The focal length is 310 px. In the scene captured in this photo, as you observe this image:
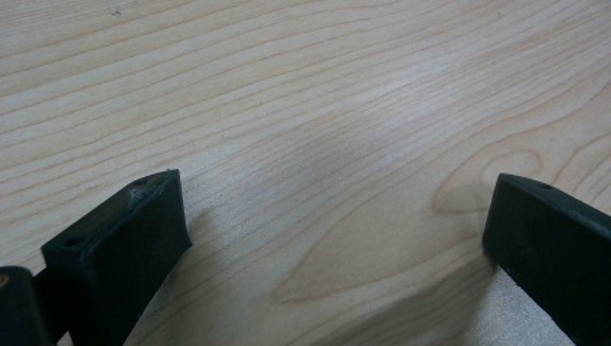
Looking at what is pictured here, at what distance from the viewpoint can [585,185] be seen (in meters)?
0.105

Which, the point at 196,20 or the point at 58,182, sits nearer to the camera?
the point at 58,182

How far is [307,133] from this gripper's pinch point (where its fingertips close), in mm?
24

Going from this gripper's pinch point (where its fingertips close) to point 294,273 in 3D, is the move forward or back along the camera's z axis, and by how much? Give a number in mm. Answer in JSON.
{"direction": "back", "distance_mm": 21}

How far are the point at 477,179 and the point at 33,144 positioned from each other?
157 mm

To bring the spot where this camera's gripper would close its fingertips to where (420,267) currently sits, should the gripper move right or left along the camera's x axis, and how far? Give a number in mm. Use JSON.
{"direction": "right", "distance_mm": 25}

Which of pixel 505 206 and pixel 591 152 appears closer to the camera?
pixel 505 206

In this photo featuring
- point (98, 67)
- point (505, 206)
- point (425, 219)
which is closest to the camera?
point (505, 206)

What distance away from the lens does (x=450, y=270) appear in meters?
0.093

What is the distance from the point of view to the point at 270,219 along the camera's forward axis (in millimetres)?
100

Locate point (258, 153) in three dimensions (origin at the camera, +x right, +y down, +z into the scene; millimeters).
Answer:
(-17, -7, 110)

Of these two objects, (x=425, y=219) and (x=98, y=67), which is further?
(x=98, y=67)

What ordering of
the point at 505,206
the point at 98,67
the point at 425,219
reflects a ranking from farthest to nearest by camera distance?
the point at 98,67
the point at 425,219
the point at 505,206

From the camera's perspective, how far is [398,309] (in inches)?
3.48

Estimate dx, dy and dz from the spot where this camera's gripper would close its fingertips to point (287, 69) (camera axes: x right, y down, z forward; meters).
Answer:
(-0.017, -0.049, 0.012)

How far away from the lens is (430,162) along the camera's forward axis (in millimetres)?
109

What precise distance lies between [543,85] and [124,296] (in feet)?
0.511

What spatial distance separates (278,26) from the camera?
13.6 cm

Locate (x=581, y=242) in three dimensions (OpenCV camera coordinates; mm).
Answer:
(53, 13, 60)

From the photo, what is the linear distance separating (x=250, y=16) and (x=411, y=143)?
0.297 ft

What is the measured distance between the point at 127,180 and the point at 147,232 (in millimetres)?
46

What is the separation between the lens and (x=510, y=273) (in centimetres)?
7.8

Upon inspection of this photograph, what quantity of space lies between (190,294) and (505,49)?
5.99 inches

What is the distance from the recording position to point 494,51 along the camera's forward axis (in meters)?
0.131

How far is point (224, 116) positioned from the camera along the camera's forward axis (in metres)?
0.117

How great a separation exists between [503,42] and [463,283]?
0.345 ft

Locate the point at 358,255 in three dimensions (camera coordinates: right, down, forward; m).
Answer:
(0.016, 0.025, 0.095)
